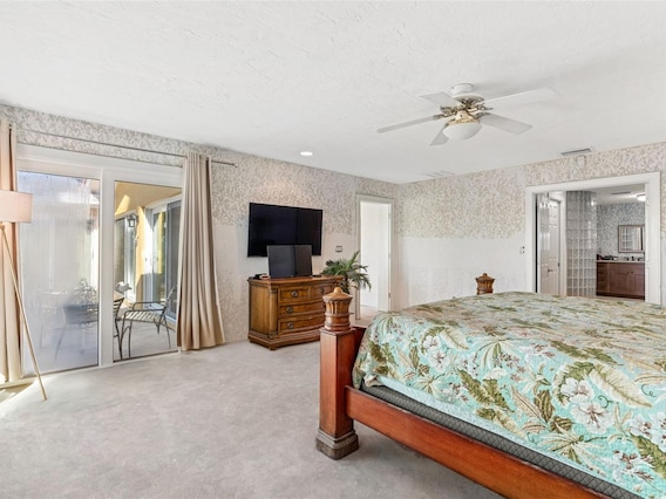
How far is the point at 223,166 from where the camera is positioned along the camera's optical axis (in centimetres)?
463

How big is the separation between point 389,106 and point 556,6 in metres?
1.43

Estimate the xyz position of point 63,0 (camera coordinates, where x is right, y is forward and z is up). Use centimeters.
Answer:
(-133, 181, 123)

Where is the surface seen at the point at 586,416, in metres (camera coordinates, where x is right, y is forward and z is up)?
(0.91, 1.33, -0.60)

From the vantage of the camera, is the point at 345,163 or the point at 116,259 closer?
the point at 116,259

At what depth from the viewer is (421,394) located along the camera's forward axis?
1.88 m

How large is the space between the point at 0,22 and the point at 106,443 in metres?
2.49

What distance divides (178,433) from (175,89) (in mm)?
2482

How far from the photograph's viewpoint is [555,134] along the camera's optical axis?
387 centimetres

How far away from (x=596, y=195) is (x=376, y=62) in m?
7.24

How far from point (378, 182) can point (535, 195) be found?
8.24 ft

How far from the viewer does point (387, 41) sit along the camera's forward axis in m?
2.17

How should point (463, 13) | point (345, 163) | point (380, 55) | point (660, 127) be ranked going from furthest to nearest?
point (345, 163)
point (660, 127)
point (380, 55)
point (463, 13)

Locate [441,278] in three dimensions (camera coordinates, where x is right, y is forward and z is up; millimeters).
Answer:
(1841, 6301, -487)

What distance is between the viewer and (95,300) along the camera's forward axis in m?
3.76

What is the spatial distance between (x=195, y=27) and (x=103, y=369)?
3.31 metres

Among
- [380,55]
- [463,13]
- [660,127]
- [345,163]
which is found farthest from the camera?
[345,163]

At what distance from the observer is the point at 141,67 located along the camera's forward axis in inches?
97.8

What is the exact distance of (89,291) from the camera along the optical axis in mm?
3724

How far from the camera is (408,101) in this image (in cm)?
304

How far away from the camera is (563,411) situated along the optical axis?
4.56 ft

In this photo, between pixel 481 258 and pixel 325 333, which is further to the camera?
pixel 481 258

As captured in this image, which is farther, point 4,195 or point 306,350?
point 306,350
